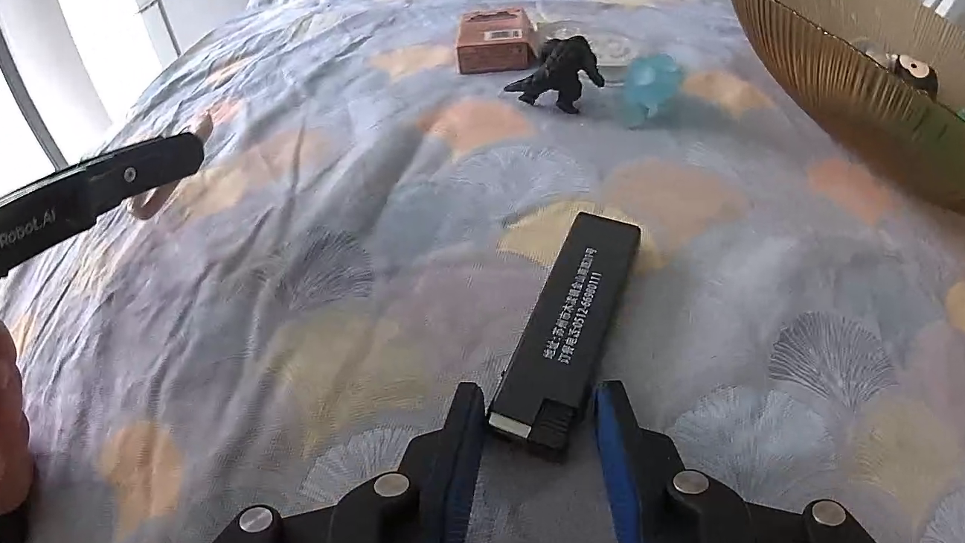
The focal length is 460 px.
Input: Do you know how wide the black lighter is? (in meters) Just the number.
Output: 0.023
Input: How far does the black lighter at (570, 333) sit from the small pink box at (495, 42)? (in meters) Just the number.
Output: 0.177
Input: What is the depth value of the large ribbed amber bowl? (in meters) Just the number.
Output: 0.139
